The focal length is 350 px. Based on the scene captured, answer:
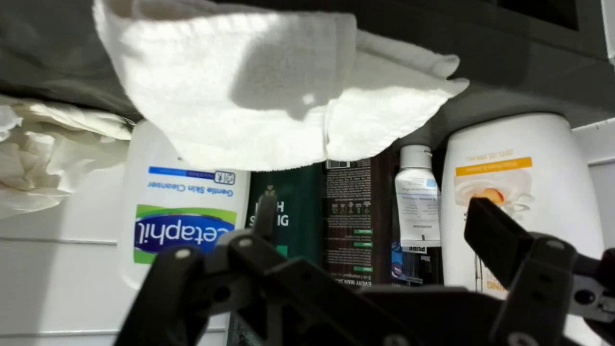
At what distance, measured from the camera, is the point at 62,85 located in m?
0.24

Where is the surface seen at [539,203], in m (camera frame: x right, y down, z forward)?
(0.150, 0.019, 0.228)

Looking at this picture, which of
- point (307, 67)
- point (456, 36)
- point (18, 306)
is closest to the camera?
point (307, 67)

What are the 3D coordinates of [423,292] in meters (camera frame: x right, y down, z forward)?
(0.031, 0.032, 0.095)

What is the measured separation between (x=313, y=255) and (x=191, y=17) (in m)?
0.20

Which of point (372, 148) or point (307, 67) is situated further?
point (372, 148)

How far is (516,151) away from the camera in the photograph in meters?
0.24

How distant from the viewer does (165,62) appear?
0.15m

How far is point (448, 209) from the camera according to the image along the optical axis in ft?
0.92

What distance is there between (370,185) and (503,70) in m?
0.14

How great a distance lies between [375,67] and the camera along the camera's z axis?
0.575ft

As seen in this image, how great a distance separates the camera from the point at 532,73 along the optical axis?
21.9cm

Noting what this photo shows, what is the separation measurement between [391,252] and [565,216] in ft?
0.44

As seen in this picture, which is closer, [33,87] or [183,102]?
[183,102]

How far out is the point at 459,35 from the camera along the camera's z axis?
20.4 centimetres

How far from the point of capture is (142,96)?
171 mm

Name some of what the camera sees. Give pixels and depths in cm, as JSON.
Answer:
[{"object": "small white tube", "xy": [417, 206], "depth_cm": 32.3}, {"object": "folded white cloth", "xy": [206, 115], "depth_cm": 19.0}, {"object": "dark green bottle", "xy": [301, 211], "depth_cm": 29.4}, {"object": "Cetaphil cleanser bottle", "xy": [184, 226], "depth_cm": 28.1}, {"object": "white Nivea bottle", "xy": [557, 206], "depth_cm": 22.3}]

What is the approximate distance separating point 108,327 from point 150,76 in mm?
245
